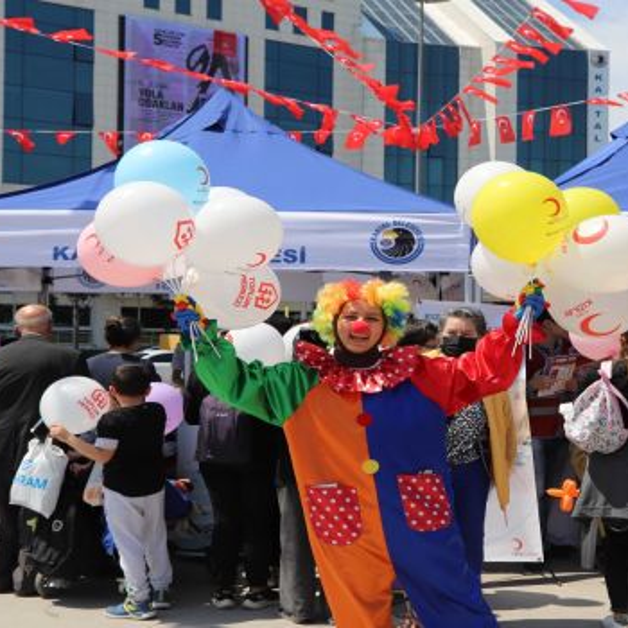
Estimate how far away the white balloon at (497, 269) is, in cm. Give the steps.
Edge pixels: (473, 248), (532, 278)
Actual size ≈ 27.4 cm
Apparent size = sqrt((532 - 473)^2 + (278 - 248)^2) = 66 px
Focal length ≈ 1030 px
Distance from the camera = focal length * actual size / apparent size = 1030 * 27.4 / 66 = 427.6 cm
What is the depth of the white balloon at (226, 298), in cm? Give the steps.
Edge pixels: (185, 293), (280, 289)
Actual size ≈ 34.2 cm
Apparent size = sqrt((280 - 185)^2 + (293 - 289)^2) = 95 px
Distance from the camera = focal length * actual size / apparent size = 1030 * 34.2 / 95 = 370.8 cm
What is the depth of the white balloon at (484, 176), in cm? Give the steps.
Edge pixels: (459, 216), (512, 162)
Actual size ≈ 30.3 cm
Apparent size = sqrt((512 - 459)^2 + (216 - 162)^2) = 76 px
Distance from the camera = focal length * actual size / apparent size = 1030 * 30.3 / 76 = 410.6 cm
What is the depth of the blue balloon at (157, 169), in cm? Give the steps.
Edge pixels: (118, 160), (211, 187)
Actual size ≈ 39.2 cm
Apparent size = sqrt((211 - 118)^2 + (187 - 160)^2) = 97 px
Distance from the camera = focal length * actual size / apparent size = 1030 * 39.2 / 97 = 416.2 cm
